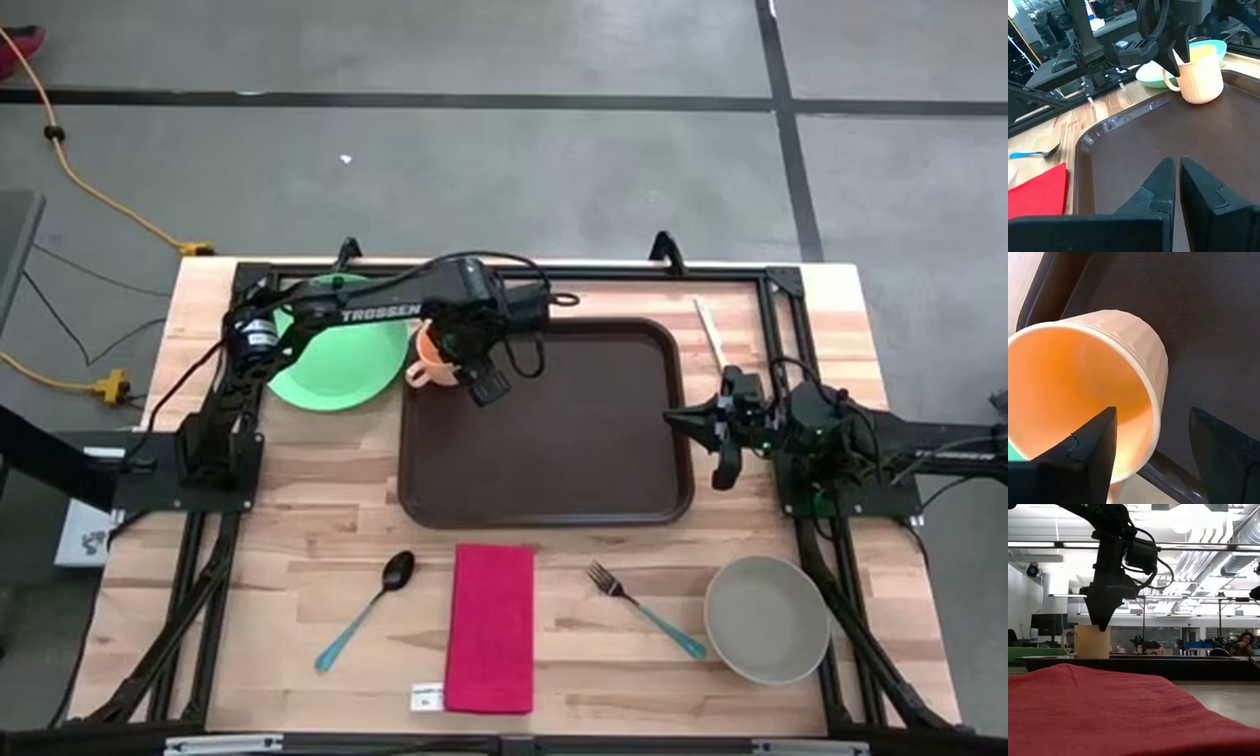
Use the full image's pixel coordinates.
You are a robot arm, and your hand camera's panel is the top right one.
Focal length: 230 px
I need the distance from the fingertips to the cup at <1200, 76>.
329 millimeters
